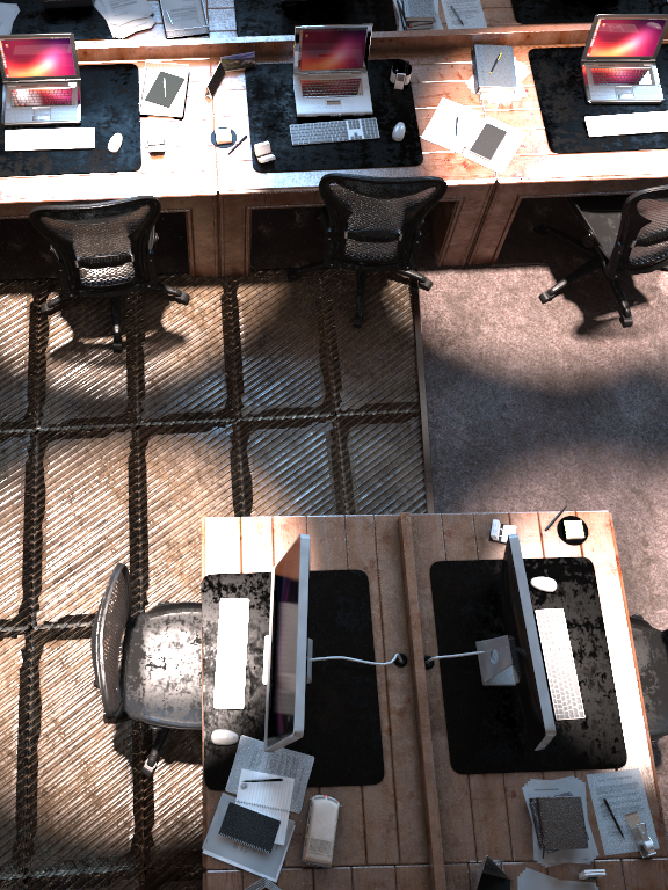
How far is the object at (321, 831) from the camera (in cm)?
379.7
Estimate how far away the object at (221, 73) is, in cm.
524.2
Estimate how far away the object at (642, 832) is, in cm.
382.9
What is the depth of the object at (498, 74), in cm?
528.6
